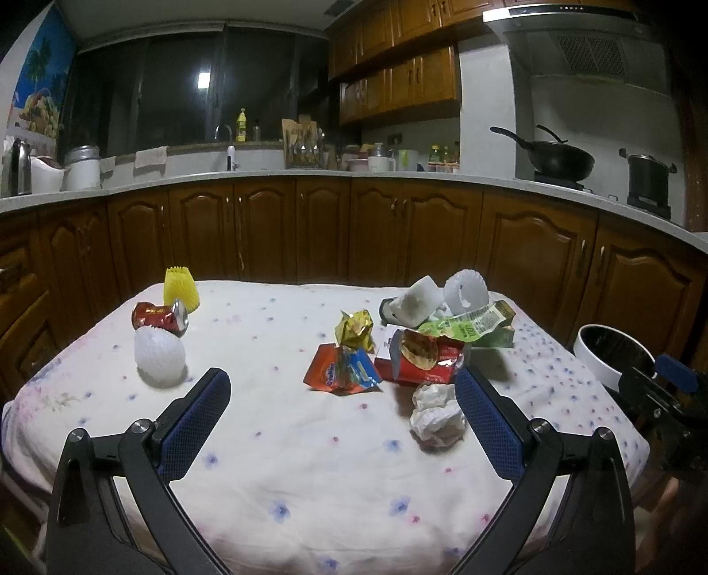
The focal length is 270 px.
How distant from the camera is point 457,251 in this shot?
105.3 centimetres

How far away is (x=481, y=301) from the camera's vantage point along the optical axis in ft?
1.207

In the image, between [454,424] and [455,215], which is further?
[455,215]

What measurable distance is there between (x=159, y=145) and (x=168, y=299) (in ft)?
5.971

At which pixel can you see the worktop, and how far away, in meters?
(310, 487), 0.180 meters

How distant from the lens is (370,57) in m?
1.386

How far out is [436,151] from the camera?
5.111ft

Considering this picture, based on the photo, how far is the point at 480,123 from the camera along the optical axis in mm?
1067

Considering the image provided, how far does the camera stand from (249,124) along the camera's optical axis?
1.695 metres

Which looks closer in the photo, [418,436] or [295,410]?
[418,436]

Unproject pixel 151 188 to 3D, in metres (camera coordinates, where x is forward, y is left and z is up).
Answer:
(1.068, 0.958, 0.518)

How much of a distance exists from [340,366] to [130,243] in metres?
1.390

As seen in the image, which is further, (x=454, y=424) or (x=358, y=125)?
(x=358, y=125)

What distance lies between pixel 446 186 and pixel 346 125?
1.521 meters

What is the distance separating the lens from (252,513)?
15.1cm

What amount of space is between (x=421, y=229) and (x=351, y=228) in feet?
1.944

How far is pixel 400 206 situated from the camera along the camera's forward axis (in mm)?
1297

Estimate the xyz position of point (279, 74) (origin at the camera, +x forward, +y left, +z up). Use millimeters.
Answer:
(1739, 520, 1827)
